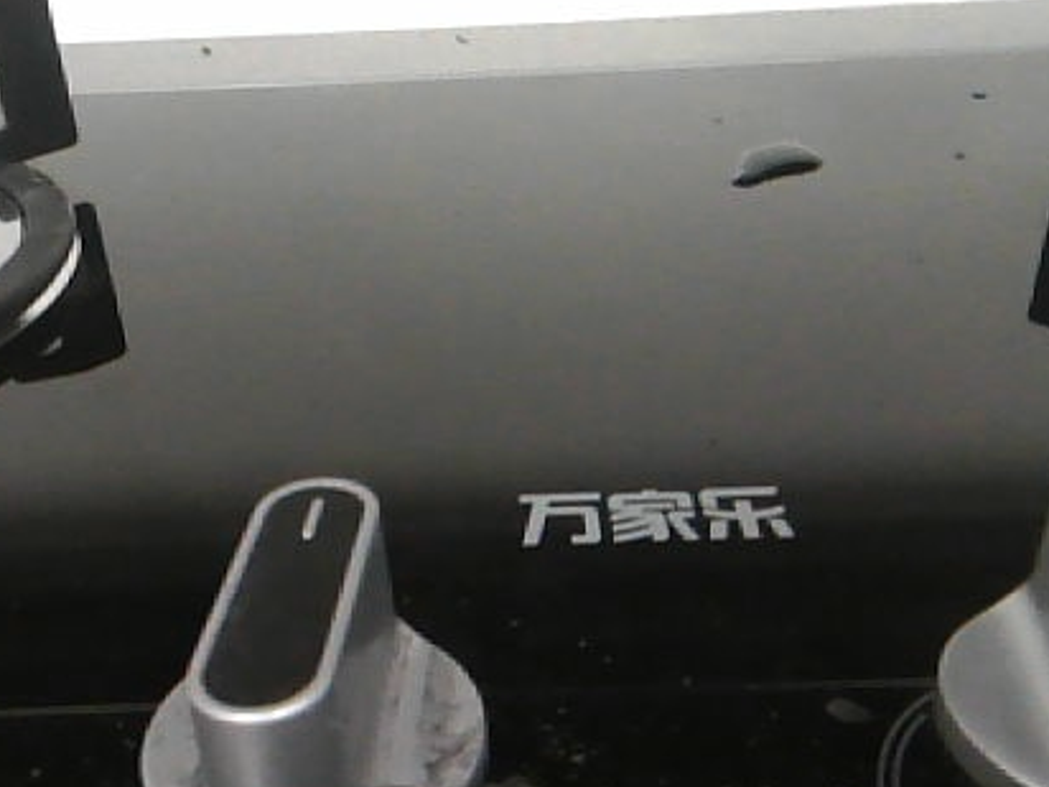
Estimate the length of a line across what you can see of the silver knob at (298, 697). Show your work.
Real size ≈ 3.9 cm
Edge pixels: (144, 775), (419, 637)
Size in pixels = √((419 - 144)² + (775 - 637)²) = 308 px
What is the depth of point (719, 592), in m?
0.205
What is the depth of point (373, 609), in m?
0.154
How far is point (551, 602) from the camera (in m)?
0.206
